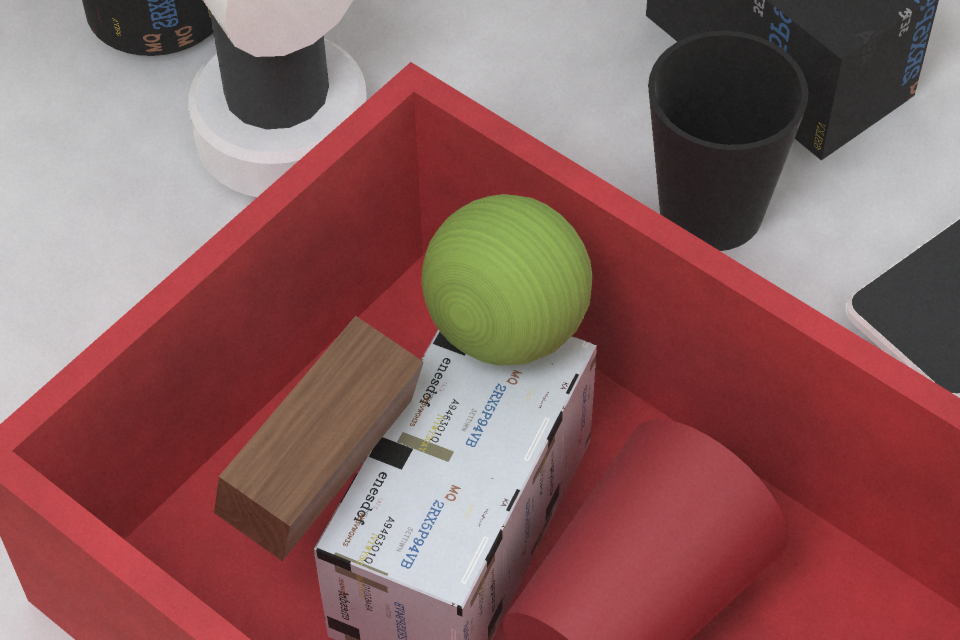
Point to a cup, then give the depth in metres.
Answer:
(728, 110), 0.942 metres

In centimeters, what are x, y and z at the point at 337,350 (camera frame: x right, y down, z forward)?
(-5.6, 1.2, 76.9)

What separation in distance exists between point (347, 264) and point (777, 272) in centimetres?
21.0

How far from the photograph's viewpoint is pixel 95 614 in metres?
0.775

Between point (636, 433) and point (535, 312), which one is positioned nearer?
point (535, 312)

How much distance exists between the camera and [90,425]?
0.781m

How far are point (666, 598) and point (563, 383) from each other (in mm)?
100

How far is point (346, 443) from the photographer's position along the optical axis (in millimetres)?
750

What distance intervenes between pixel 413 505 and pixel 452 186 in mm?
172

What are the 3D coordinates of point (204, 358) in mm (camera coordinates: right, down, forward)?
(-116, 16, 826)

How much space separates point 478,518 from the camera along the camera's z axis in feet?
2.527

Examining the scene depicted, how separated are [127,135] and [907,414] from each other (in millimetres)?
436

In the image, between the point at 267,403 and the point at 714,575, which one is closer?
the point at 714,575

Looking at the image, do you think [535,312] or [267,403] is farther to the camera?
[267,403]

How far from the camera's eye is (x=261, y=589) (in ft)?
2.757

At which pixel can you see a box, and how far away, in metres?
[456, 497], 0.776 metres

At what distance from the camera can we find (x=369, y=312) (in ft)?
3.033

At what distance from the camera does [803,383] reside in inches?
31.36

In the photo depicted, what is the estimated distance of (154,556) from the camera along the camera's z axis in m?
0.850
